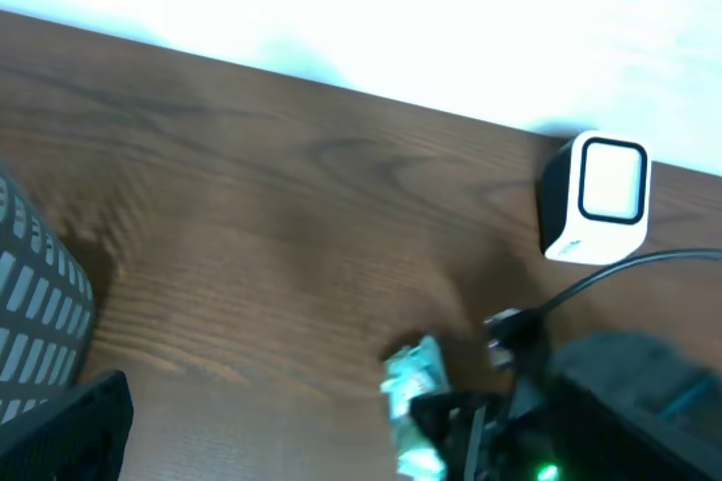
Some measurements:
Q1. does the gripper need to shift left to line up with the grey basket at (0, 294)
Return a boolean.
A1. true

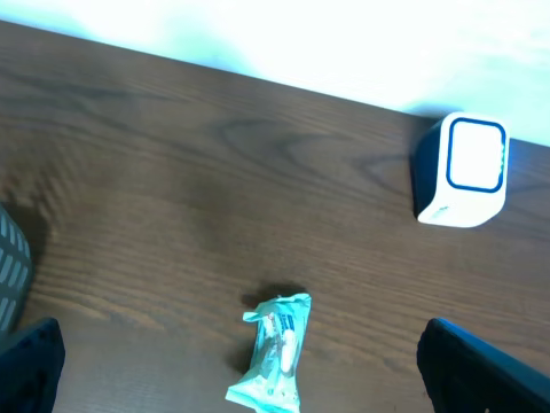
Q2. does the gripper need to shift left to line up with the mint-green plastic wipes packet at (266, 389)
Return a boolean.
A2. false

